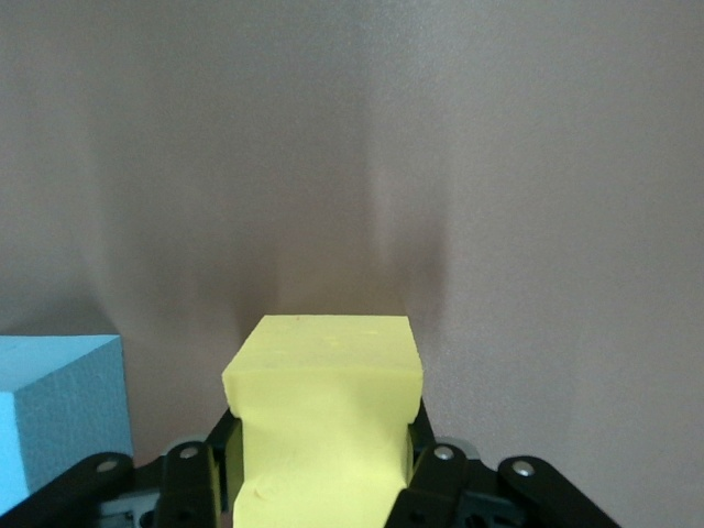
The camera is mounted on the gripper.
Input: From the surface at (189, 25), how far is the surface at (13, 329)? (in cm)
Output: Just about 15.2 centimeters.
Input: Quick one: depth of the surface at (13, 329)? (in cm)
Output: That's 18.8 centimeters.
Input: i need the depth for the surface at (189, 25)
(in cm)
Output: It's 16.8 centimeters away.
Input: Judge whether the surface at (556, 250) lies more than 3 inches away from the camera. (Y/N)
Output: Y
